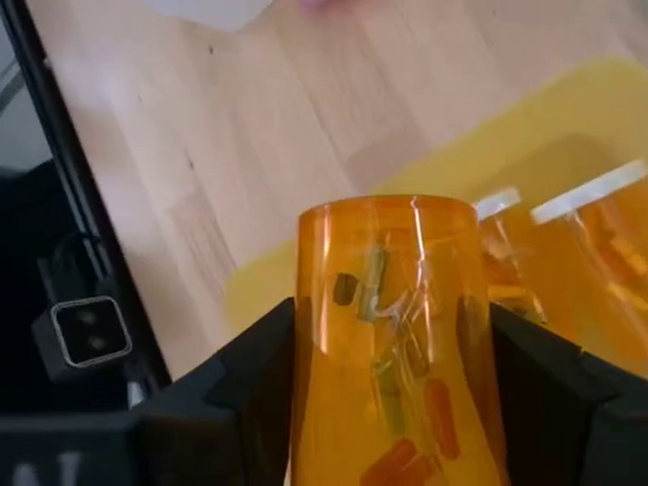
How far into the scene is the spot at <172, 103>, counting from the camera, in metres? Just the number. 0.307
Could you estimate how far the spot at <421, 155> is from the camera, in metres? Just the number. 0.225
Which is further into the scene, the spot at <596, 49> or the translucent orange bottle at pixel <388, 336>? spot at <596, 49>
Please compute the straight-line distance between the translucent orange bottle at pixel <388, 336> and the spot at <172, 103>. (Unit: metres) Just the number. 0.282
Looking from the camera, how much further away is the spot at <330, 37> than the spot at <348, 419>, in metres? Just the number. 0.175
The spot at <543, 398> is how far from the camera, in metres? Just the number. 0.069
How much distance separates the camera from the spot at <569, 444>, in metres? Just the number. 0.063
